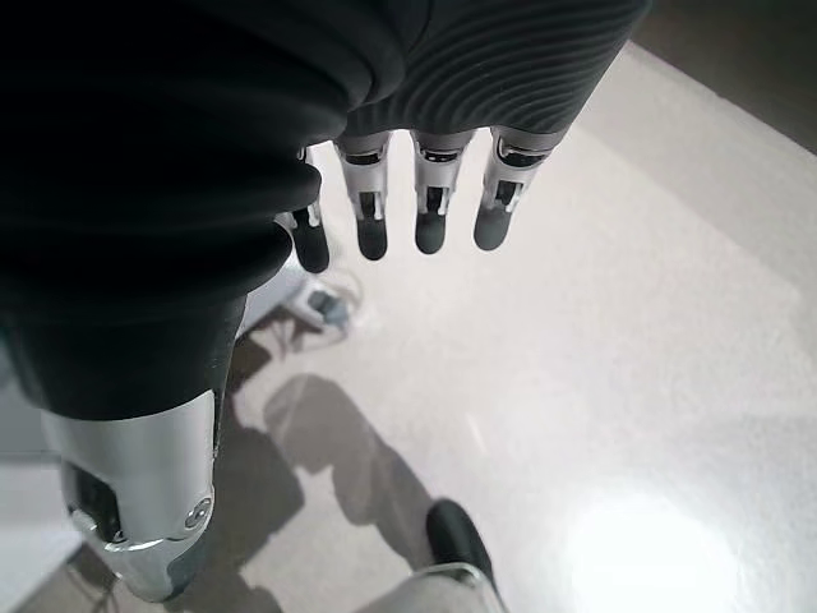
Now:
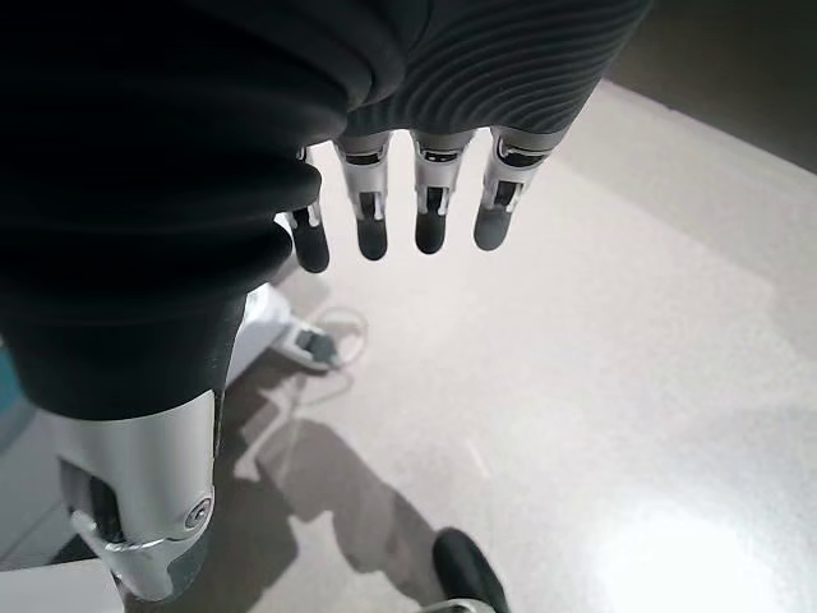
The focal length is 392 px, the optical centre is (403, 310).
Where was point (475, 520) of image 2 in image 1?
[470, 493]
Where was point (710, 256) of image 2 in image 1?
[741, 257]
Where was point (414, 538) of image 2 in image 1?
[409, 503]
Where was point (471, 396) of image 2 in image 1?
[479, 374]
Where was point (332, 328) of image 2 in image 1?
[344, 292]
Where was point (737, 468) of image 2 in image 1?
[736, 471]
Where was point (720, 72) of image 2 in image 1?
[779, 63]
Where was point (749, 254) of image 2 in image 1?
[783, 260]
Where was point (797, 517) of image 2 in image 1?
[789, 525]
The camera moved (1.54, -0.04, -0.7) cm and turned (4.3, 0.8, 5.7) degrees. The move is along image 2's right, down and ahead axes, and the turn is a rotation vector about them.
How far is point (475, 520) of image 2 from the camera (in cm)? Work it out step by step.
Same point in image 1: (470, 493)
Lens distortion: small
Corrected for the turn = (470, 493) rotated by (-4.3, -0.8, -5.7) degrees = (487, 522)
Shift in x = 487 − 475 = 12 px
Pixels from centre = 487 − 403 = 84 px
Depth = (focal length × move right − pixels from centre × move ahead) ÷ shift = (392 × 1.54 − 84 × (-0.7)) ÷ 12 = (603.68 − (-58.8)) ÷ 12 = 662.48 ÷ 12 = 55.2 cm
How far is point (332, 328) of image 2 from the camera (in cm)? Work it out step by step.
Same point in image 1: (344, 292)
Lens distortion: small
Corrected for the turn = (344, 292) rotated by (-4.3, -0.8, -5.7) degrees = (338, 328)
Shift in x = 338 − 332 = 6 px, too small to triangulate
Depth by eye ≈ 71.2 cm
